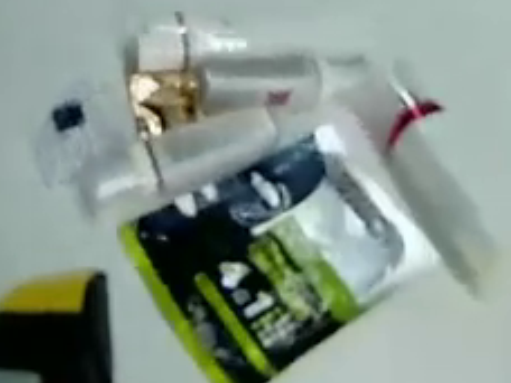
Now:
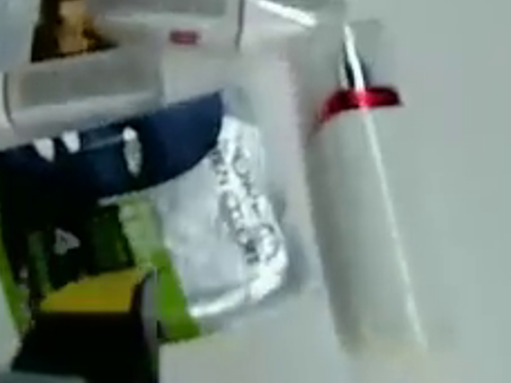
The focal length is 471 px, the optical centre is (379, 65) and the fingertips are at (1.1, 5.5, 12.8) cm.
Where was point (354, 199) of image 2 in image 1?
[435, 186]
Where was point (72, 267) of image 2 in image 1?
[248, 295]
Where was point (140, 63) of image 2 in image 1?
[252, 119]
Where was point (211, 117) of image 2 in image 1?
[314, 153]
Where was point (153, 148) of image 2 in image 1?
[281, 184]
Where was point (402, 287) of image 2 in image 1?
[487, 238]
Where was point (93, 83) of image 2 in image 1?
[222, 138]
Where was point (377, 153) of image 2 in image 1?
[437, 152]
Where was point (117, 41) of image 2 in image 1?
[221, 109]
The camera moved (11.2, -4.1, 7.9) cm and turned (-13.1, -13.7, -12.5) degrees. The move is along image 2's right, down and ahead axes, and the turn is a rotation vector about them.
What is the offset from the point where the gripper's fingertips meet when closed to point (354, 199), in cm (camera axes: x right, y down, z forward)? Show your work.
In image 1: (435, 186)
Lens distortion: small
Corrected for the turn = (435, 186) rotated by (13.1, 13.7, 12.5) degrees = (533, 101)
Parallax in x = 533 - 354 = 179 px
Pixels from centre = 533 - 379 = 154 px
Depth = (focal length · move right - pixels from centre · move ahead) / parallax = (471 · 11.2 - 154 · 7.9) / 179 = (5275.2 - 1216.6) / 179 = 4058.6 / 179 = 22.7 cm
Right of the camera ≈ -1.3 cm
Down from the camera ≈ 6.7 cm
Offset = (right, down, depth) - fingertips = (-1.3, 6.7, 22.7) - (1.1, 5.5, 12.8) = (-2.4, 1.2, 9.9) cm
Is that point where the fingertips would close? no
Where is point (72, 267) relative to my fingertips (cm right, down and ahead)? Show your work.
In image 1: (248, 295)
Lens distortion: too large to triangulate
Depth ≈ 17.1 cm
Right of the camera ≈ -14.4 cm
Down from the camera ≈ 9.5 cm
Offset = (right, down, depth) - fingertips = (-14.4, 9.5, 17.1) - (1.1, 5.5, 12.8) = (-15.5, 4.0, 4.3) cm
Is that point where the fingertips would close? no
